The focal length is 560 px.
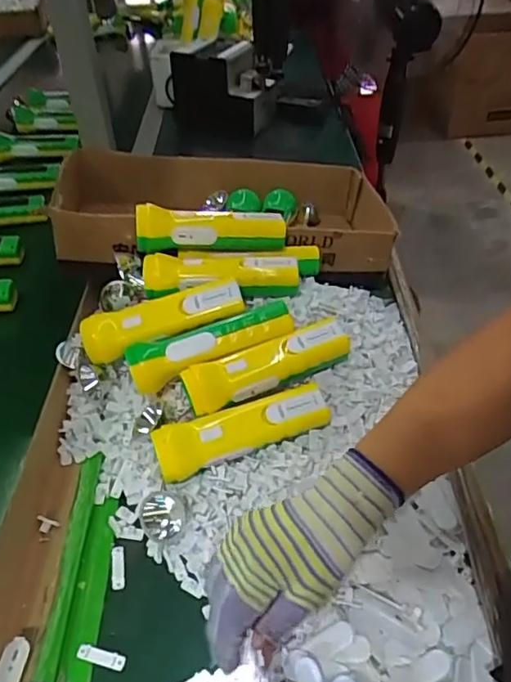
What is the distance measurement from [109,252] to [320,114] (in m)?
0.749

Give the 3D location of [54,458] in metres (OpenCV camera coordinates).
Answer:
(-0.197, 0.116, 0.554)

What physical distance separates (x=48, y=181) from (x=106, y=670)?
34.95 inches

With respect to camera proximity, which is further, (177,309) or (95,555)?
(177,309)

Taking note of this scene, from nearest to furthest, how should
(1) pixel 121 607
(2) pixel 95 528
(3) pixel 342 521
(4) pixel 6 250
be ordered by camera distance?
(3) pixel 342 521
(1) pixel 121 607
(2) pixel 95 528
(4) pixel 6 250

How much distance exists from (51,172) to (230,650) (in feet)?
3.100

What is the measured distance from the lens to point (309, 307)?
1.980 feet

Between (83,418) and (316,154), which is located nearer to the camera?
(83,418)

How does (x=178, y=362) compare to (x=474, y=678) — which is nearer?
(x=474, y=678)

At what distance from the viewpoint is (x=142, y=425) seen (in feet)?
1.767

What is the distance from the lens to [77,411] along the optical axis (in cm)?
58.7

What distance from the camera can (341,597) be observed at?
414mm

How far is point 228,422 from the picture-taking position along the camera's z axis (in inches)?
19.93

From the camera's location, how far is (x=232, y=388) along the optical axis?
525 mm

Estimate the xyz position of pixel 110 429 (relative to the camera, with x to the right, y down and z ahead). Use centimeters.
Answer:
(-14.6, 9.0, 57.1)

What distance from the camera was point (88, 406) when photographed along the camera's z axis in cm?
59.0

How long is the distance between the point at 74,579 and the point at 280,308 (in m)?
0.303

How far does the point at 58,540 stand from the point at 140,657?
128 millimetres

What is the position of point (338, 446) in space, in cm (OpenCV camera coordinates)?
(7.8, 10.0, 53.0)

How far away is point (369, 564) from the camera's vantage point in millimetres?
436

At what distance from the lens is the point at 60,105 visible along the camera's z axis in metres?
1.313

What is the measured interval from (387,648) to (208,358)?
0.291 metres

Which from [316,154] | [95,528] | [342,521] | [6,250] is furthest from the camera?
[316,154]
